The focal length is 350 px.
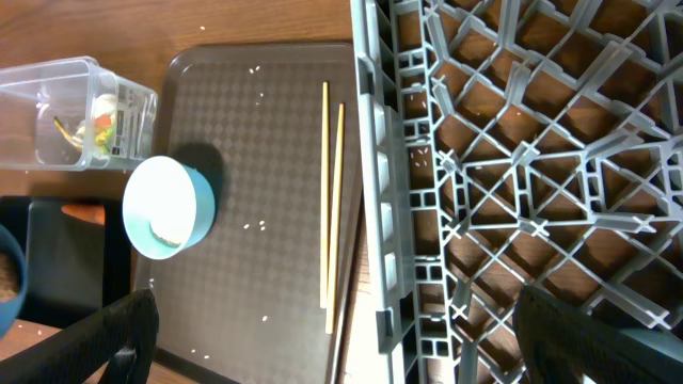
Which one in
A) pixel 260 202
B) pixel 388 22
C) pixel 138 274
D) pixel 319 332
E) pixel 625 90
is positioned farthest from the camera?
pixel 138 274

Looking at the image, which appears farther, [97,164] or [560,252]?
[97,164]

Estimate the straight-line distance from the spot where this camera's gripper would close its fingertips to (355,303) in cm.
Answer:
27.4

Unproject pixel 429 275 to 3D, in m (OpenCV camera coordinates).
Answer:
(0.083, 0.078, 0.314)

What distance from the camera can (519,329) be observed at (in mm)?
94

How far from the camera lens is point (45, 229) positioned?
0.564 meters

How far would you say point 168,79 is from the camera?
1.538 ft

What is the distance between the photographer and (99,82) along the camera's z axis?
0.398m

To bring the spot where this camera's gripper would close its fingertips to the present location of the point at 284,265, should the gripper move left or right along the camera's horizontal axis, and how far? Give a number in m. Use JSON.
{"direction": "left", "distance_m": 0.060}

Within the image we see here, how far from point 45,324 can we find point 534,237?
0.671 metres

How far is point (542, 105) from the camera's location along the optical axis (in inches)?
11.62

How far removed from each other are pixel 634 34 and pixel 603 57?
23mm

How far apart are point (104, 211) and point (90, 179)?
0.102 metres

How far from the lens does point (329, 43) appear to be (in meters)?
0.379

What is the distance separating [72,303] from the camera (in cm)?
52.9

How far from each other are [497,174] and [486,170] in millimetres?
10

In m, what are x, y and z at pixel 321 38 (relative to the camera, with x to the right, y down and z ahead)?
(-0.018, -0.169, 0.386)

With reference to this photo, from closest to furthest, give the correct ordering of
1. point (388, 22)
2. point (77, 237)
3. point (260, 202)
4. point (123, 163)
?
point (388, 22) < point (260, 202) < point (123, 163) < point (77, 237)

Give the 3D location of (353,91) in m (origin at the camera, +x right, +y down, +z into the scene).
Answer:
(0.016, -0.104, 0.364)

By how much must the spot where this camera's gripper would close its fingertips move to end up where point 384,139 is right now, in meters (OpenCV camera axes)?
(0.037, -0.076, 0.183)

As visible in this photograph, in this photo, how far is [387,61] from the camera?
1.073 ft

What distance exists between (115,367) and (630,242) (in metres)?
0.330

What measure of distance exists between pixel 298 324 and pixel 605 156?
325 millimetres

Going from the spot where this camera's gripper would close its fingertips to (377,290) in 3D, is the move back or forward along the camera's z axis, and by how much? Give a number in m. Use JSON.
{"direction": "forward", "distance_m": 0.153}

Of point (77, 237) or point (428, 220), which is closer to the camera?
point (428, 220)

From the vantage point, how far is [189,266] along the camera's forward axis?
1.449 ft

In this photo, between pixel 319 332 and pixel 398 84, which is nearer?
pixel 398 84
